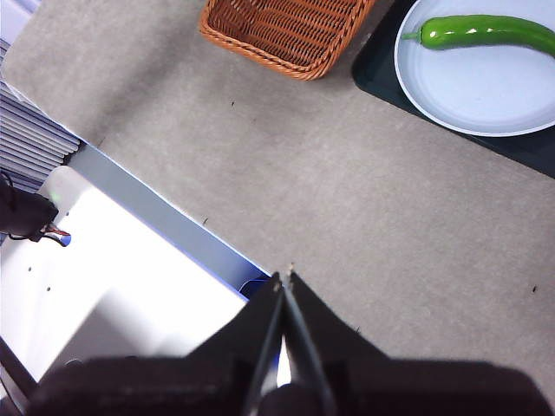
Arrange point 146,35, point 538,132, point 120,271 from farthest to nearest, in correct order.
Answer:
point 146,35
point 120,271
point 538,132

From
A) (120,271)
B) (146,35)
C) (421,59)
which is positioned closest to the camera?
(421,59)

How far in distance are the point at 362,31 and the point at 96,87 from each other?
412mm

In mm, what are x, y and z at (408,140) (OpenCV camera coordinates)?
(134, -71, 421)

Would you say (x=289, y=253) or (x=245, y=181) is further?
(x=245, y=181)

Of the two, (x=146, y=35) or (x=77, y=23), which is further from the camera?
(x=77, y=23)

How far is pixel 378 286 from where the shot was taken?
15.42 inches

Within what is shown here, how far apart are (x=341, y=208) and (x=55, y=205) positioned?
16.85 inches

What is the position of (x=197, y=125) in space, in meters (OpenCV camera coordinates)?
(-0.117, -0.110, 0.525)

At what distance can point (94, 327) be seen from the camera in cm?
48.7

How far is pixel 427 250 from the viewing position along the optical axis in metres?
0.384

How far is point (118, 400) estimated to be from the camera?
53 mm

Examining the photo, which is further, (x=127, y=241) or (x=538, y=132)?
(x=127, y=241)

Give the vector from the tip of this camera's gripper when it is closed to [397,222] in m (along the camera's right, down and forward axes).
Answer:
(0.115, -0.014, 0.278)

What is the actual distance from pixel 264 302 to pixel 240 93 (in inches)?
17.70

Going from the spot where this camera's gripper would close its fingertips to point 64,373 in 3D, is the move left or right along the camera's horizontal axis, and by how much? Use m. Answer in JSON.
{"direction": "left", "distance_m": 0.032}

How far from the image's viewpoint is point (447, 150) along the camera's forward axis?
40.3 centimetres

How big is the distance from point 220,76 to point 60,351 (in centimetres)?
41.1

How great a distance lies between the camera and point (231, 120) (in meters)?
0.508

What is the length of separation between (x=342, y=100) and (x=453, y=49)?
0.420 ft

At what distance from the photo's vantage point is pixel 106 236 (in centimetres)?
53.1

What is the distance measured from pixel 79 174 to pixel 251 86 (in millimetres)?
297

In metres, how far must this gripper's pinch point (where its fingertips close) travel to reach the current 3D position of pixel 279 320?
0.014

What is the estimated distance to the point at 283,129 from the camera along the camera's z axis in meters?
0.478

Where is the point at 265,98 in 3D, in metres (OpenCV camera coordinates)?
(-0.024, -0.139, 0.499)

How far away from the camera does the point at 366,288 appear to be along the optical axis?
1.296 feet

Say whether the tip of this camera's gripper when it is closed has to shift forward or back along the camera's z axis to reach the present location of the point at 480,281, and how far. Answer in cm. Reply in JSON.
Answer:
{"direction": "forward", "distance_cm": 23.8}
